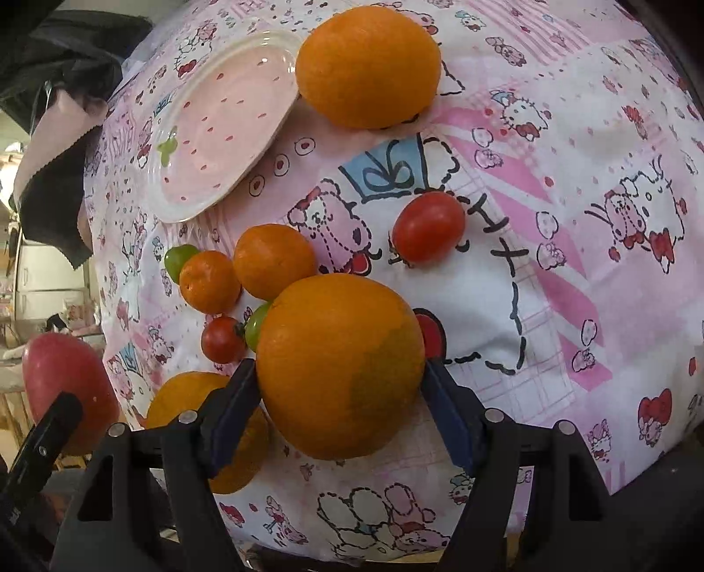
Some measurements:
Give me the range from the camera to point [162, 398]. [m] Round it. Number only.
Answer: 0.13
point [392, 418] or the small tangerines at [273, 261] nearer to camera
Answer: point [392, 418]
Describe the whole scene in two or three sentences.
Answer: A table is covered with a pink and white cloth printed with cartoon characters, and orange, red and green fruits are spread over it near a pink plate. A black gripper reaches in from the bottom, with its fingers on either side of a large orange fruit. Part of a room with dark and pale items is visible at the upper left.
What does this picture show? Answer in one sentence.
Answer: A dark gripper is positioned around a large orange fruit above a table with a pink cartoon-print cloth, a plate and other small fruits.
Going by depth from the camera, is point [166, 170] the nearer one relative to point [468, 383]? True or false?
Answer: False.
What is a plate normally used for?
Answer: Holding or serving food
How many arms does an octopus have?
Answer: An octopus has eight arms.
